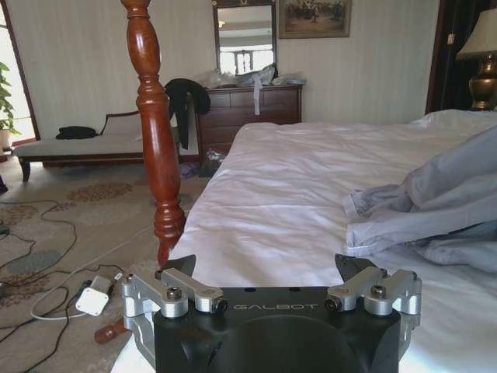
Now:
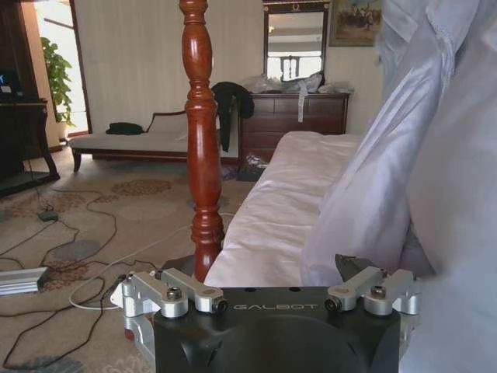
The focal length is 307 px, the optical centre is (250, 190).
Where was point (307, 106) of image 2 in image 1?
[263, 98]
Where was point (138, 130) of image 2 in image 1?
[91, 134]
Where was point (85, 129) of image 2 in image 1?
[32, 136]
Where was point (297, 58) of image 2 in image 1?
[250, 52]
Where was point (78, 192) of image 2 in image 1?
[30, 202]
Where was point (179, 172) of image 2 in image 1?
[139, 174]
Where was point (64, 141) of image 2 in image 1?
[9, 151]
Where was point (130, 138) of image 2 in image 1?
[82, 142]
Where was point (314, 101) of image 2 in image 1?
[269, 93]
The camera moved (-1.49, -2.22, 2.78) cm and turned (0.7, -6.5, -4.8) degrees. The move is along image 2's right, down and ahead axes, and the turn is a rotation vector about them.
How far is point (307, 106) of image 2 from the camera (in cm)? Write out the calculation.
Match in image 1: (263, 98)
Lens distortion: small
With the camera's turn undone = (263, 98) rotated by (-0.7, 6.5, 4.8) degrees = (306, 104)
Parallax in y = 104 − 106 = -2 px, too small to triangulate
Depth ≈ 323.1 cm
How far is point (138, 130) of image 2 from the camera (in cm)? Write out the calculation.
Match in image 1: (91, 134)
Lens distortion: small
With the camera's turn undone = (91, 134) rotated by (-0.7, 6.5, 4.8) degrees = (138, 129)
Parallax in y = 129 − 130 = -1 px, too small to triangulate
Depth ≈ 396.8 cm
